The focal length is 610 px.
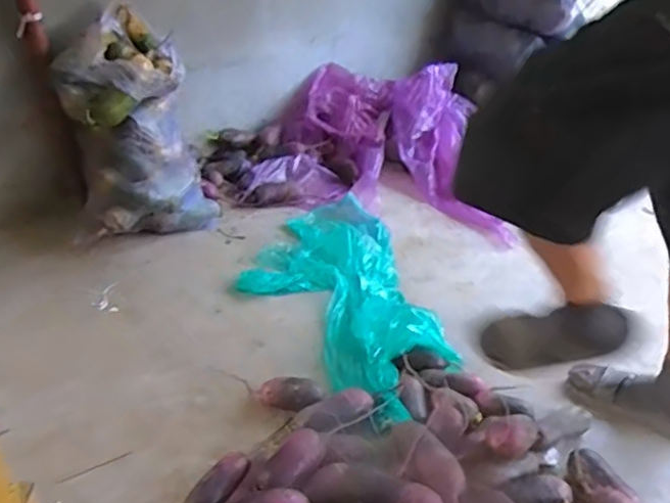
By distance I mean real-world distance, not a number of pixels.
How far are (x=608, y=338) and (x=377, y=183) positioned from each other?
94.6 cm

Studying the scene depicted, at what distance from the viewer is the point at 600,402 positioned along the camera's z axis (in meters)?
1.15

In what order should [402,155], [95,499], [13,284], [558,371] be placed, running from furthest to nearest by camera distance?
[402,155], [13,284], [558,371], [95,499]

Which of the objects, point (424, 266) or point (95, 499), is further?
point (424, 266)

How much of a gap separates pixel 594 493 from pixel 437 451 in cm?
24.0

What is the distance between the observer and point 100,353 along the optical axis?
1266mm

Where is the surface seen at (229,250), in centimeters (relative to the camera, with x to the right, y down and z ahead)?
(-27.7, 0.2, 160.1)

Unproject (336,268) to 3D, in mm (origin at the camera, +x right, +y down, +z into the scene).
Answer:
(3, 45, 1500)

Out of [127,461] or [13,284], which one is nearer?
[127,461]

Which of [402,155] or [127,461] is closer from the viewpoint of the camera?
[127,461]

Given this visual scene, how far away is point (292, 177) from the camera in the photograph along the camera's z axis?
6.079 ft

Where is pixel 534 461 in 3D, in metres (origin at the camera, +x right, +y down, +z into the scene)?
(0.344, 0.363, 1.028)

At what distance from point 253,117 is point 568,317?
1421mm

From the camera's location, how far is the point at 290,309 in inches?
54.40

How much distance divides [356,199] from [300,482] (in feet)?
3.23

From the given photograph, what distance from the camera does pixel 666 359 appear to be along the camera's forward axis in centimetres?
110.6

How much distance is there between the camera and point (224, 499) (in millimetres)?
916

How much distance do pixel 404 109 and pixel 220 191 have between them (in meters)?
0.63

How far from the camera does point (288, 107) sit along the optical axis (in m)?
2.08

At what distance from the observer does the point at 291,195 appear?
1.79 m

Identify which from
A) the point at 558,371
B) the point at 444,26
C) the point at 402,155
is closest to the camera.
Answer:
the point at 558,371

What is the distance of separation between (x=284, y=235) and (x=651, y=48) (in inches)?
43.40

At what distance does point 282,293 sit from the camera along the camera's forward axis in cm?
141.3
